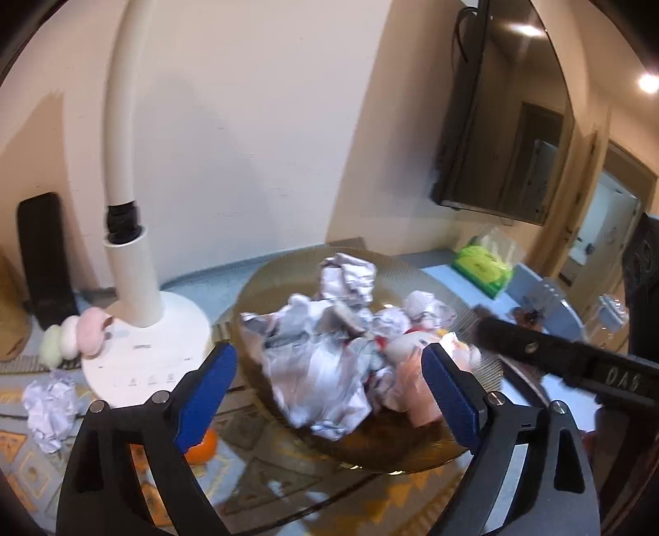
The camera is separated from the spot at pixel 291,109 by 24 cm.
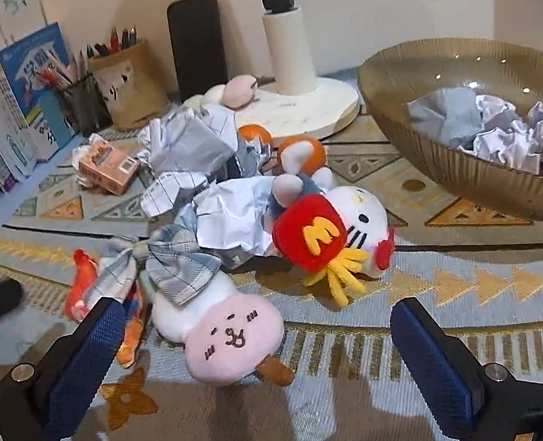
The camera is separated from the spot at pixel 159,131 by 22 cm.
